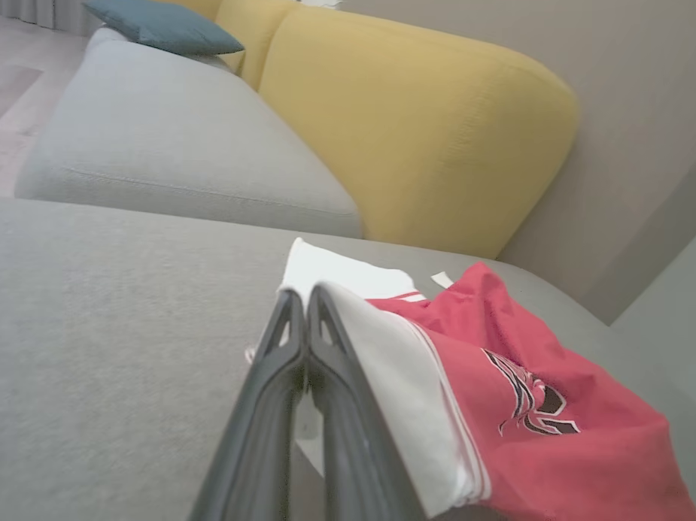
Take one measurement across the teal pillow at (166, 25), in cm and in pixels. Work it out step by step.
Actual size ≈ 65.3 cm
Endpoints: (83, 4), (243, 46)
Size in the image = √((243 − 83)² + (46 − 4)²) = 165 px
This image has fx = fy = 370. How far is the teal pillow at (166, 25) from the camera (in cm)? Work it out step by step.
Depth = focal length × actual size ÷ size in the image = 370 × 65.3 ÷ 165 = 146.4 cm
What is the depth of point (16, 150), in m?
1.10
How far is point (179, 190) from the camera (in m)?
0.54
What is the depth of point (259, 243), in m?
0.39
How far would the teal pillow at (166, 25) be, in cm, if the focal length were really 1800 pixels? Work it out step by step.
Depth = focal length × actual size ÷ size in the image = 1800 × 65.3 ÷ 165 = 712.4 cm
